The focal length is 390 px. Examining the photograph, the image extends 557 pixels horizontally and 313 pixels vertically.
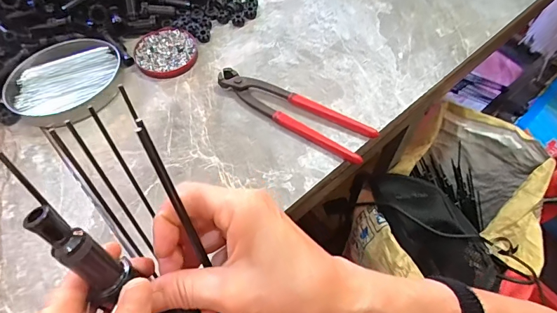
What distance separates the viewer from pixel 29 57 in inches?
19.15

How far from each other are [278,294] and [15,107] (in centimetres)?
41.2

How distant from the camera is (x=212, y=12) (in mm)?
552

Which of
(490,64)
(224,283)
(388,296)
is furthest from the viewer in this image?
(490,64)

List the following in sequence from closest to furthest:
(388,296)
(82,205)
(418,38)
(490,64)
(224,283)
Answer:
(224,283) → (388,296) → (82,205) → (418,38) → (490,64)

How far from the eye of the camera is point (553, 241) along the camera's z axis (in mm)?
1024

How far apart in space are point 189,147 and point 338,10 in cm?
30.2

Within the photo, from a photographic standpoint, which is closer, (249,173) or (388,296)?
(388,296)

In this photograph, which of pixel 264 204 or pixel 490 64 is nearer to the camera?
pixel 264 204

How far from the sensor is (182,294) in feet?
0.748

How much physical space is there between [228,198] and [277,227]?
33 millimetres

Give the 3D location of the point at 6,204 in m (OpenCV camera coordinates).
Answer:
(-0.283, 0.050, 0.406)

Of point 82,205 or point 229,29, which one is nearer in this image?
point 82,205

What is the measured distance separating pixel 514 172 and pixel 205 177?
1.930 ft

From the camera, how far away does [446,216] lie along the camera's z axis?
59.3 centimetres

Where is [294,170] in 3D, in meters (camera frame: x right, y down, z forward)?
(0.017, 0.015, 0.428)

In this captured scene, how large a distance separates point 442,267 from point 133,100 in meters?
0.471

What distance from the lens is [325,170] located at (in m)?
0.426

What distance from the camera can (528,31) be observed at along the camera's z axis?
1.320 m

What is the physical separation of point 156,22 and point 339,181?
326 millimetres

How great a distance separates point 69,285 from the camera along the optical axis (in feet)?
0.692

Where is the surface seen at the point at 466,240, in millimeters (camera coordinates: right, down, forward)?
(271, 121, 565)

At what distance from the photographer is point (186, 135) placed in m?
0.453
